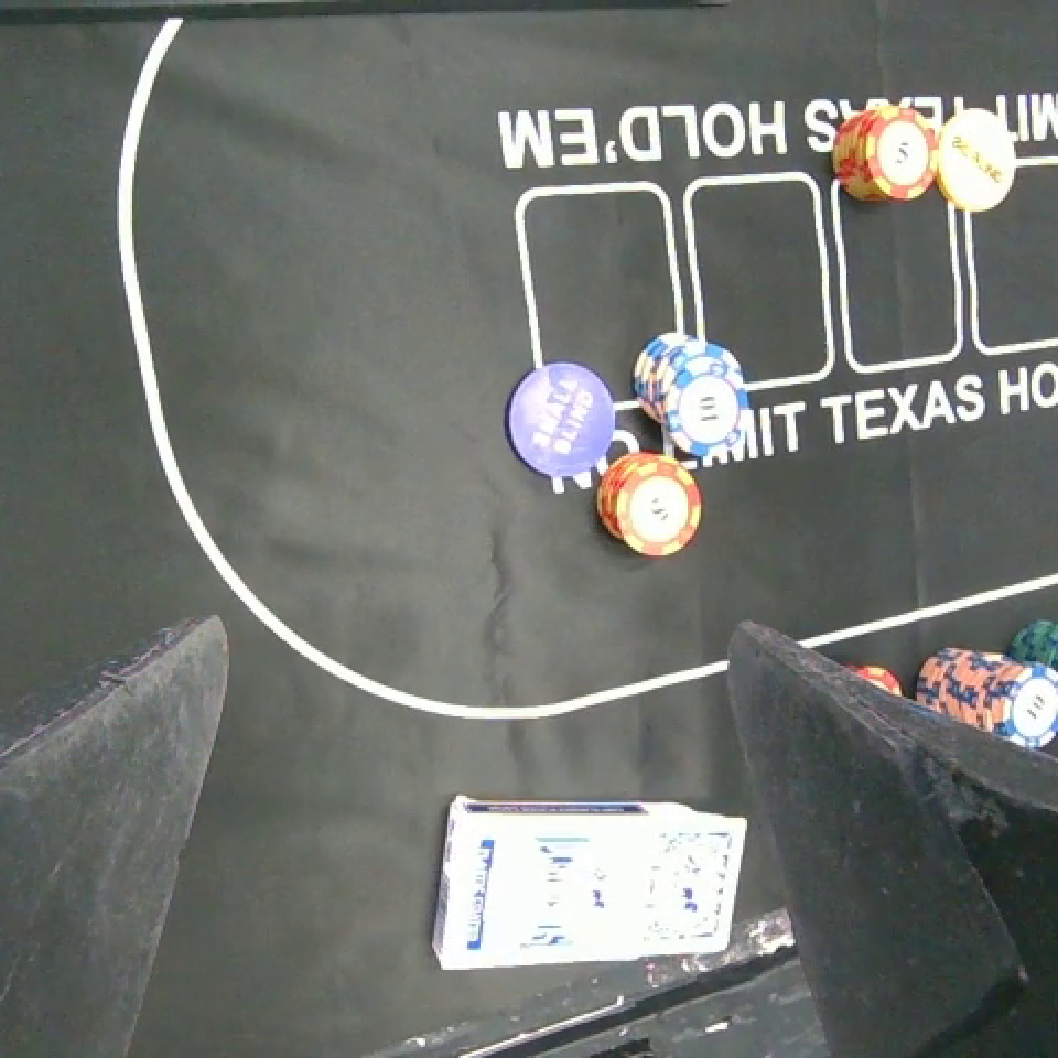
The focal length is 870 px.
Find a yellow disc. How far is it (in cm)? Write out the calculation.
Position in the image: (975, 142)
Endpoints: (976, 109), (976, 210)
Apparent span = 210 - 109 = 101 px
Real span ~ 4.8 cm
Depth = focal length * real span / apparent span = 870 * 4.8 / 101 = 41.3 cm
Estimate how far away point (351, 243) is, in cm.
33.3
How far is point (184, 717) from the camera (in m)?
0.131
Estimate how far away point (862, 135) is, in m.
0.381
